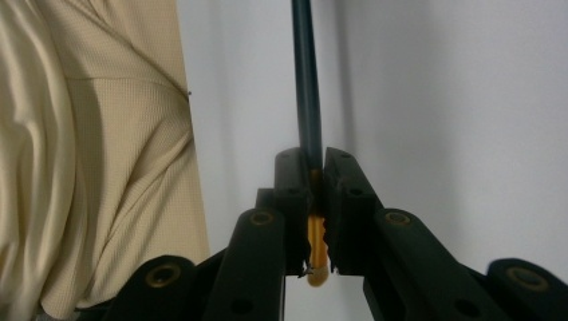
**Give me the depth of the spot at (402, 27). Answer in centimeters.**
20.3

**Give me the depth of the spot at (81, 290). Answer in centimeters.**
25.6

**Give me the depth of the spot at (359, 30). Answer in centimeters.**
20.4

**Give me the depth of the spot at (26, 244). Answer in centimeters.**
21.4

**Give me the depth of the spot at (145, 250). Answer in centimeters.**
26.8

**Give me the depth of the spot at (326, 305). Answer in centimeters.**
21.6

